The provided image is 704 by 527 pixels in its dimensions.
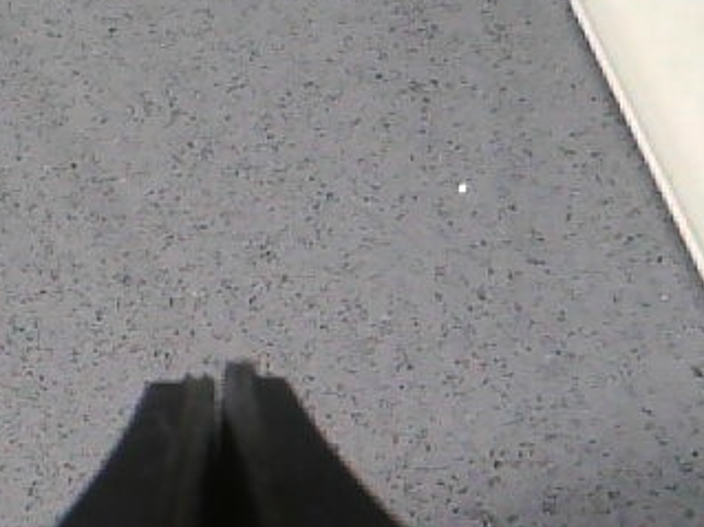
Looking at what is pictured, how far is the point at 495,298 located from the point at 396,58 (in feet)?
0.405

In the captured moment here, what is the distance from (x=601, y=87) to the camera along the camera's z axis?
44.6 cm

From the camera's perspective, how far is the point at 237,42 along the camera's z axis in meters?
0.497

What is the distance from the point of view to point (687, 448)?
0.376 meters

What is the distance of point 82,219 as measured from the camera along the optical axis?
0.468 m

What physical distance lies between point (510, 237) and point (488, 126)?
0.052 m

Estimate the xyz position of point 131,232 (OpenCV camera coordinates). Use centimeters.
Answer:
(-9.5, -1.3, 45.9)

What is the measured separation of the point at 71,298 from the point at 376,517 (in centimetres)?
37.9

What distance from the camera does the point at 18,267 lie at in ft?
1.516

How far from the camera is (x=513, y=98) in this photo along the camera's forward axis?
0.453 m

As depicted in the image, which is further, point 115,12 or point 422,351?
point 115,12

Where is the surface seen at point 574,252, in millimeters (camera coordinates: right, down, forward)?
(82, -5, 416)

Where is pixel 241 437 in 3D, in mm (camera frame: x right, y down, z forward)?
(-11, 17, 106)

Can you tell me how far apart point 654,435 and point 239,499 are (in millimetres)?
301

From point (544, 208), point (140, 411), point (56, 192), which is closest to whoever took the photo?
point (140, 411)

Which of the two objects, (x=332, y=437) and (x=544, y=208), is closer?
(x=332, y=437)

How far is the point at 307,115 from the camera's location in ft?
1.541

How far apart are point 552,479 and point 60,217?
23.5cm

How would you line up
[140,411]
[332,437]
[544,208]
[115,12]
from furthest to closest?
[115,12]
[544,208]
[332,437]
[140,411]

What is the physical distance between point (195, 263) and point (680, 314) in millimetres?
185

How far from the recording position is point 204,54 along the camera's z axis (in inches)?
19.61

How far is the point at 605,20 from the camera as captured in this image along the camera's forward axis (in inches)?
18.00

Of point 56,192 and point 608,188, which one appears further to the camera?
point 56,192
